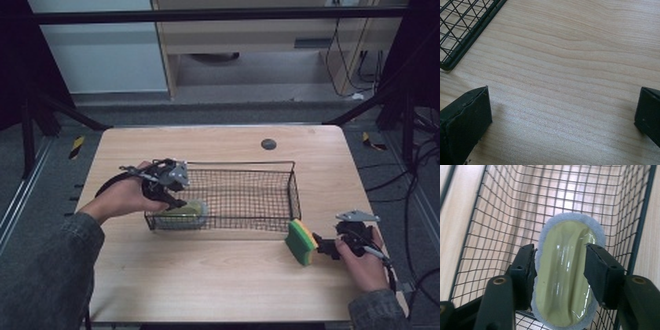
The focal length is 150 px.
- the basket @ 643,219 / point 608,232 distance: 0.08 metres.
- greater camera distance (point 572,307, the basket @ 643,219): Point 572,307.
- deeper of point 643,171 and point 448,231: Point 448,231.
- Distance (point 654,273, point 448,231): 0.30 metres.
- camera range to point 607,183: 0.20 metres.
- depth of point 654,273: 0.18 metres.
